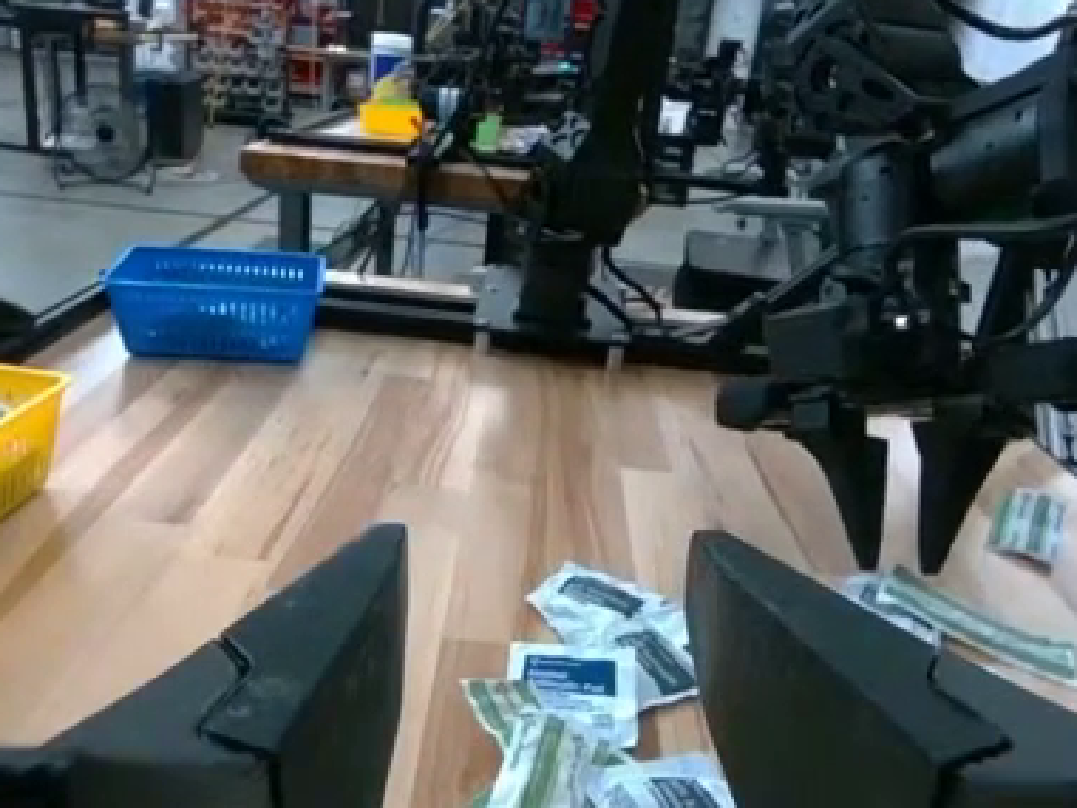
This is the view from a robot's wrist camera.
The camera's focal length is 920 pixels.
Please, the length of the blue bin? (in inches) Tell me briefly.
5.6 inches, roughly.
